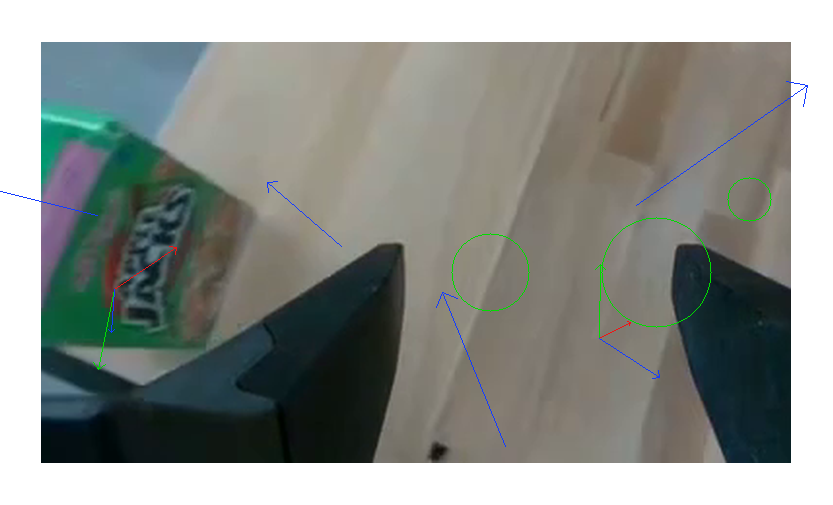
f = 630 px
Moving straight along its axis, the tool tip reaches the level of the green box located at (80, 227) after 8.7 centimeters.
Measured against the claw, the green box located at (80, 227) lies left.
